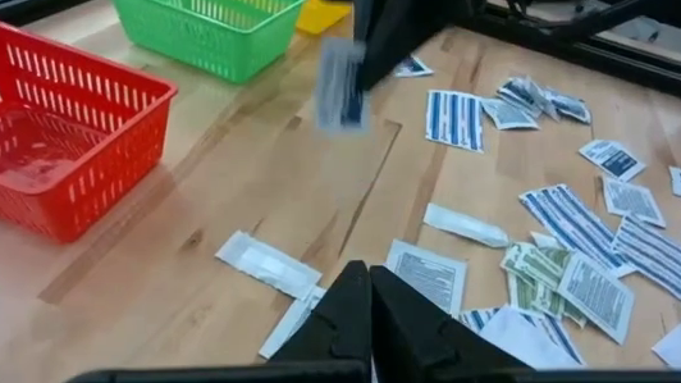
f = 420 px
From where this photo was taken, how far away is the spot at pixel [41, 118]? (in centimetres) ~29.4 cm
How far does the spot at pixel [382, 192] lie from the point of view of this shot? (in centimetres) ~30.7 cm
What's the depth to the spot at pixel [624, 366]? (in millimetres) ~236 mm
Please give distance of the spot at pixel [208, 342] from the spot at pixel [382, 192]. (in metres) ~0.160 m
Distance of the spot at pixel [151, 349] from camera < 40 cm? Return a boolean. true
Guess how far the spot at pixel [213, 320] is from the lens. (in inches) ~8.4 in
